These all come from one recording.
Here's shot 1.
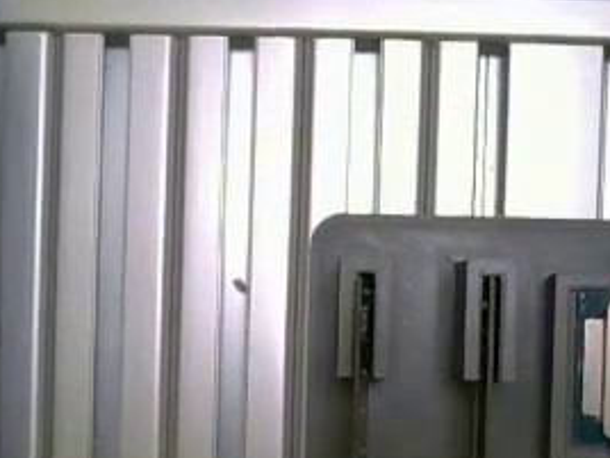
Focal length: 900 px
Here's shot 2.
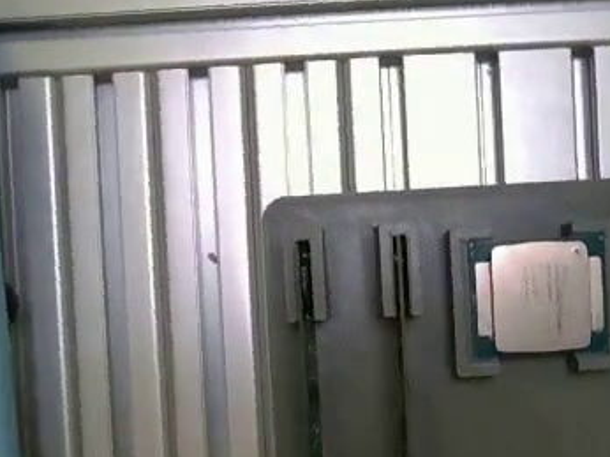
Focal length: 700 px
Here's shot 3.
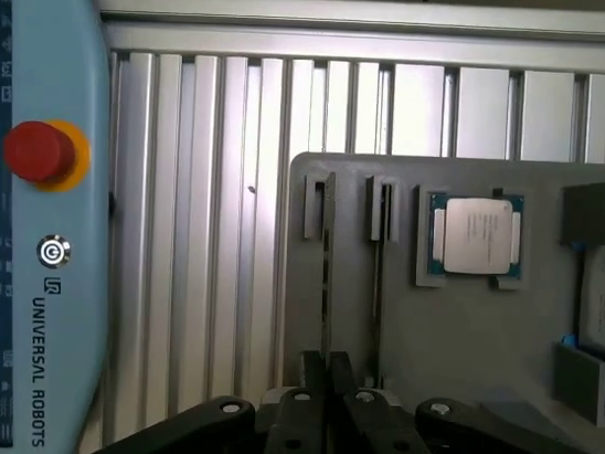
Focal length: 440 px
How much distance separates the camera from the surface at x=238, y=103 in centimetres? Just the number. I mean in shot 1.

29.9

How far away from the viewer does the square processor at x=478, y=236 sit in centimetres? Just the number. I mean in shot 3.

24.5

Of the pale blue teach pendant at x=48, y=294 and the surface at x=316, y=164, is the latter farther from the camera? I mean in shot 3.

yes

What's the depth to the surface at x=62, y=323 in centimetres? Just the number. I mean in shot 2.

29.0

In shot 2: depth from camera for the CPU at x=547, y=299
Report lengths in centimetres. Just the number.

26.5

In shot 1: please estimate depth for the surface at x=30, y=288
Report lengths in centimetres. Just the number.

29.0

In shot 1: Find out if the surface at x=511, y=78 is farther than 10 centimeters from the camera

yes

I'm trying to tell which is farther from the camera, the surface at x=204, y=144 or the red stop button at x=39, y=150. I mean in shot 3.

surface at x=204, y=144

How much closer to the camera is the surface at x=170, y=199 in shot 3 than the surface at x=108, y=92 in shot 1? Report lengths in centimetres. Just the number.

4.0

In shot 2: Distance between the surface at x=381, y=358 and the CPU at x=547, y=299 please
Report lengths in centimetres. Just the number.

6.8

